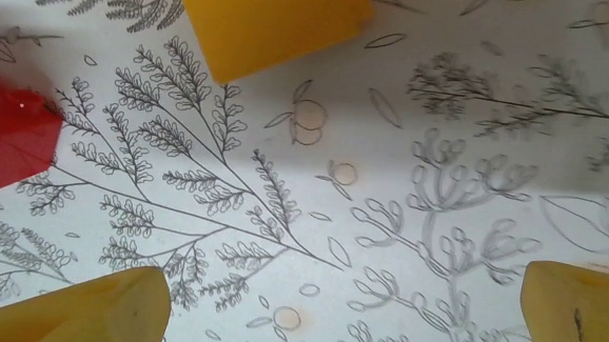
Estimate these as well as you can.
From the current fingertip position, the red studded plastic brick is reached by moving 9.0 centimetres to the left, 2.2 centimetres up and 3.6 centimetres forward.
